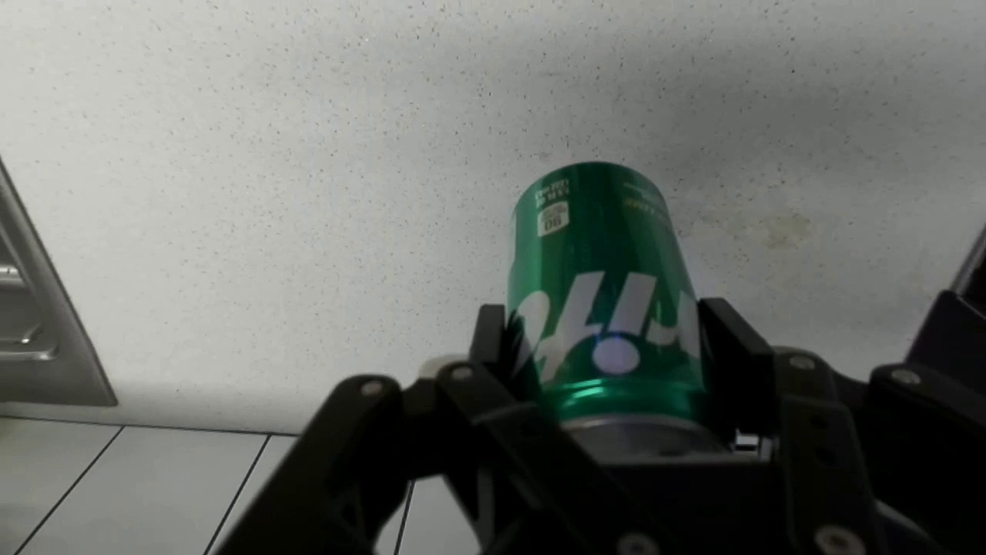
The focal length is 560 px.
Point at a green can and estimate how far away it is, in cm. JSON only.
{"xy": [601, 297], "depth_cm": 13.8}
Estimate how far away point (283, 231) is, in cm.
56.6
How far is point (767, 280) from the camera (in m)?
0.544
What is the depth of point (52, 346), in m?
0.685
